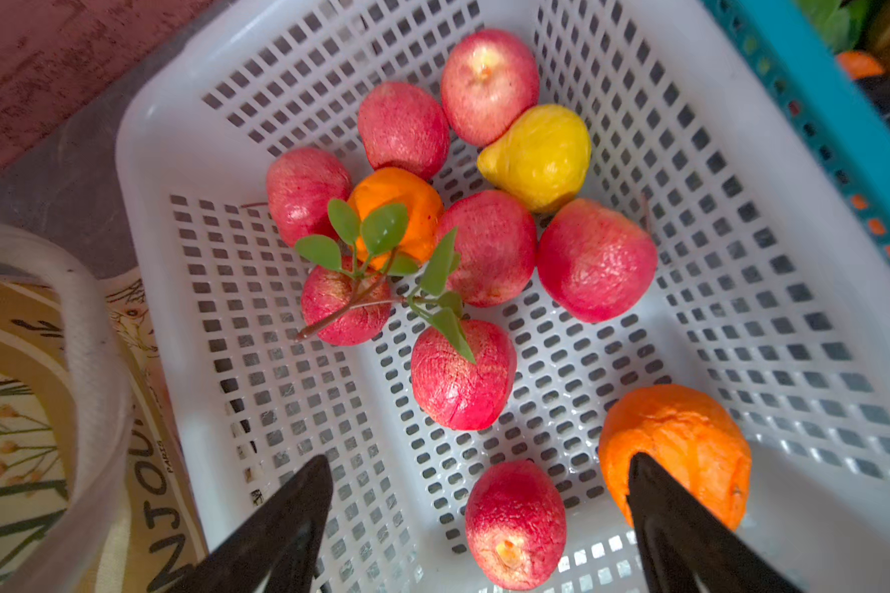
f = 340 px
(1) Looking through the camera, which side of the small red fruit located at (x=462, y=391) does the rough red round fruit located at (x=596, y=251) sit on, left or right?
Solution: right
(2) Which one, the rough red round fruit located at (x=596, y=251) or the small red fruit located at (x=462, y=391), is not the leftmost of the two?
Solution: the rough red round fruit
